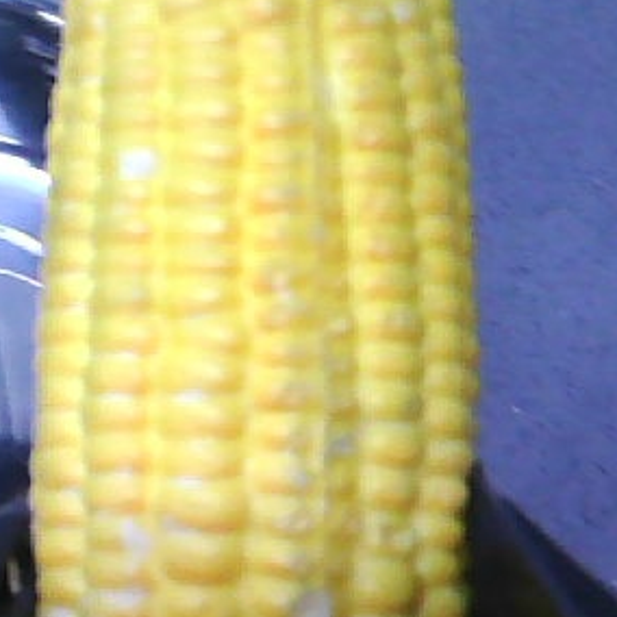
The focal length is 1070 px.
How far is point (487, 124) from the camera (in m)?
0.507
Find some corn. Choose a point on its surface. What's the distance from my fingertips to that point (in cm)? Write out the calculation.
Where the fingertips would meet: at (257, 587), depth ≈ 11.7 cm
Corn: at (259, 350), depth ≈ 8.9 cm
Ahead = object depth − fingertip depth = 8.9 − 11.7 = -2.8 cm
Right of the fingertips ≈ -0.1 cm
Down from the fingertips ≈ -2.7 cm
Distance = √(ahead² + right² + down²) = √((-2.8)² + (-0.1)² + (-2.7)²) = 3.9 cm
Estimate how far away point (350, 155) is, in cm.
9.5
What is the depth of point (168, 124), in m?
0.094
